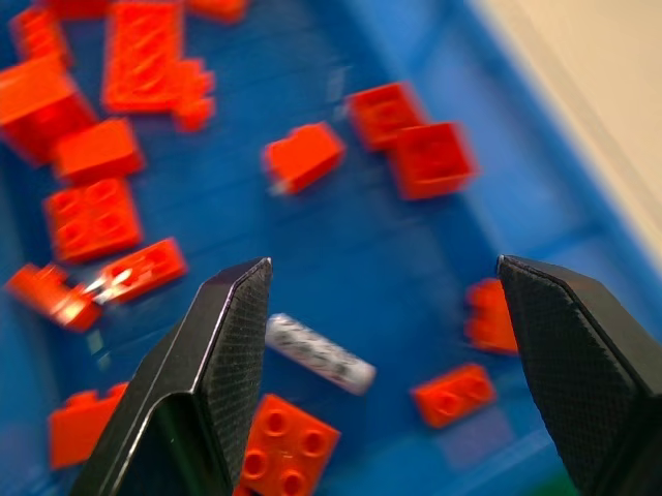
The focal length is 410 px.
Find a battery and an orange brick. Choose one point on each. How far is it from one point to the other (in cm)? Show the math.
Battery: pixel (288, 336), depth ≈ 16.3 cm
Orange brick: pixel (451, 397), depth ≈ 16.3 cm
Difference in the image plane ≈ 7.0 cm
Depth difference = 16.3 - 16.3 = 0.0 cm
Straight-line distance = √(difference in the image plane² + depth difference²) = √(7.0² + 0.0²) = 7.0 cm
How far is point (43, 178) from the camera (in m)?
0.187
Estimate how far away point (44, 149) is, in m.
0.184
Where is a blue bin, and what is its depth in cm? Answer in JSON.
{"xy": [375, 269], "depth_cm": 18.8}
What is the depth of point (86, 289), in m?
0.165
